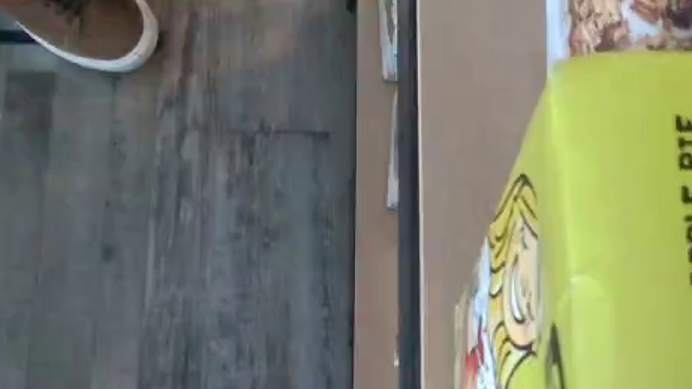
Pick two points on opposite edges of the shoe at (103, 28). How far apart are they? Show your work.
Real span ≈ 12.9 cm
Edge pixels: (42, 45), (154, 15)
Span in pixels = √((154 - 42)² + (45 - 15)²) = 116 px
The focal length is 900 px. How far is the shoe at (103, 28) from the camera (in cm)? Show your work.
Depth = focal length × real span / span in pixels = 900 × 12.9 / 116 = 100.1 cm
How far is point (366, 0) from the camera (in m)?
1.06
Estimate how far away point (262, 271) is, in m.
1.03
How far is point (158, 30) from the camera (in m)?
1.05
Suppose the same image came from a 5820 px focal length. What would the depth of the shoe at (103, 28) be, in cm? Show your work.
Depth = focal length × real span / span in pixels = 5820 × 12.9 / 116 = 647.2 cm
